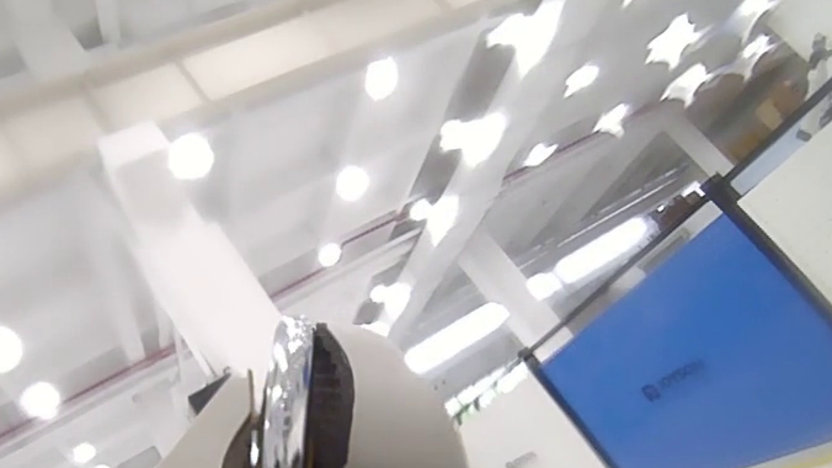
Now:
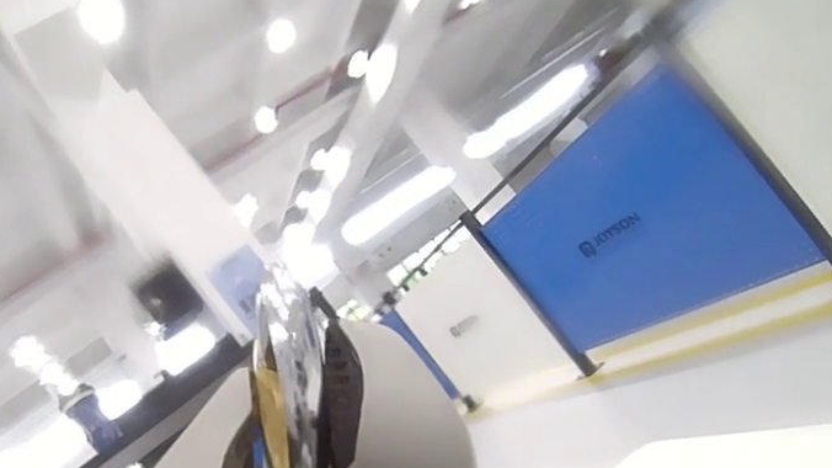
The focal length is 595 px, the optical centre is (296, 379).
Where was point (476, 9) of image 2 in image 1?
[537, 167]
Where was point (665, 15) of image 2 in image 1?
[723, 175]
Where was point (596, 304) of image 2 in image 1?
[660, 450]
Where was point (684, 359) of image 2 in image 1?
out of view
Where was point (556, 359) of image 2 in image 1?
out of view
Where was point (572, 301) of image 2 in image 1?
[635, 444]
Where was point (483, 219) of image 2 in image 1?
[541, 357]
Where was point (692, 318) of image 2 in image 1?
out of view
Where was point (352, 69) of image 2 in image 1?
[414, 214]
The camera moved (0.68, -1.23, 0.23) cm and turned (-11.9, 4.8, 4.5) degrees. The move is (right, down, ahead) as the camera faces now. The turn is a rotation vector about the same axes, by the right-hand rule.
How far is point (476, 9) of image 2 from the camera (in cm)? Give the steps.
Same point in image 1: (537, 167)
Lens distortion: too large to triangulate
Estimated depth ≈ 473.3 cm
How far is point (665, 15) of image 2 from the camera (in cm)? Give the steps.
Same point in image 1: (723, 175)
Lens distortion: too large to triangulate
Estimated depth ≈ 197.1 cm
